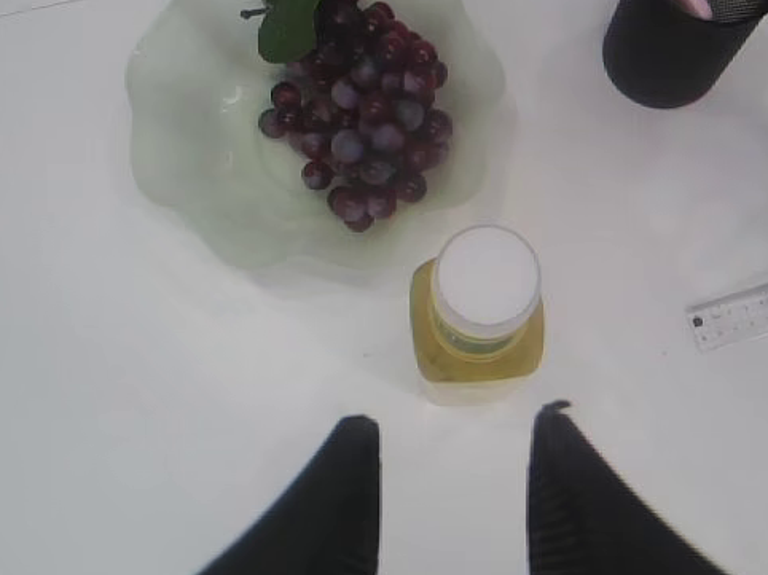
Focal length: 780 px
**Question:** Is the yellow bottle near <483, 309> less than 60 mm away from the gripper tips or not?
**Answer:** nope

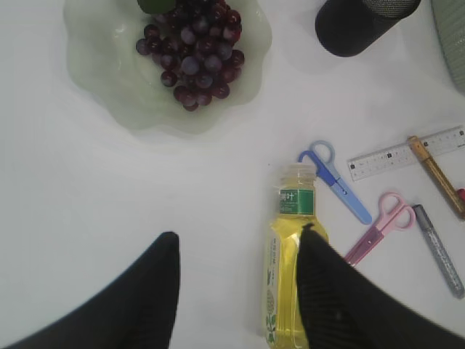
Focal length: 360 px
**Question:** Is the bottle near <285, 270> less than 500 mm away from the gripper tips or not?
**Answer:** yep

